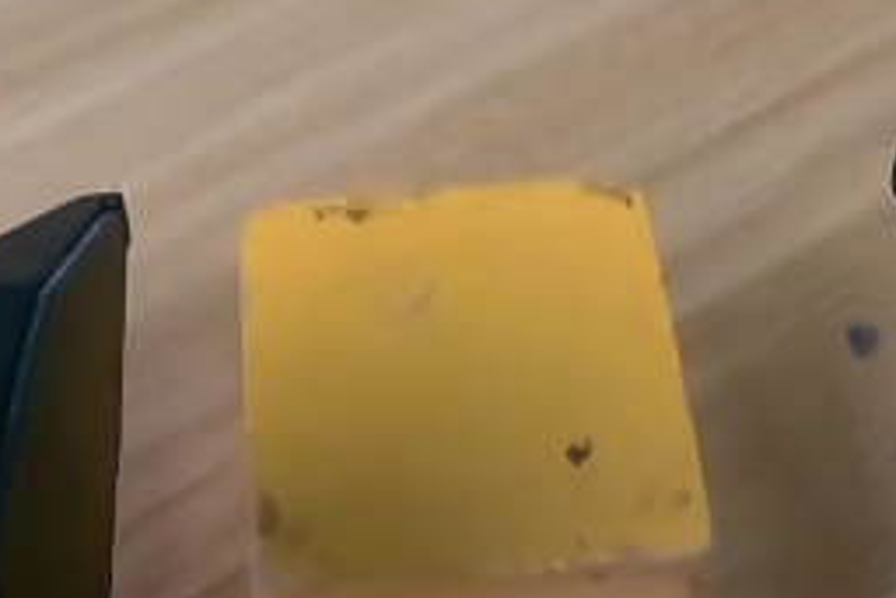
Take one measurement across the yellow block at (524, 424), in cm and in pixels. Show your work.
True span ≈ 3.8 cm
Opposite edges: (251, 447), (691, 411)
Span in pixels = sqrt((691 - 251)^2 + (447 - 411)^2) = 441 px
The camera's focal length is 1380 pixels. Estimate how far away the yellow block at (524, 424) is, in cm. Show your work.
Depth = focal length * true span / span in pixels = 1380 * 3.8 / 441 = 11.9 cm
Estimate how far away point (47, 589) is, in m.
0.088
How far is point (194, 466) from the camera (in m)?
0.160
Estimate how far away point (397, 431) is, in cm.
12.0
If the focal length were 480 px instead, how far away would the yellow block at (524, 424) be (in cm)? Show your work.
Depth = focal length * true span / span in pixels = 480 * 3.8 / 441 = 4.1 cm
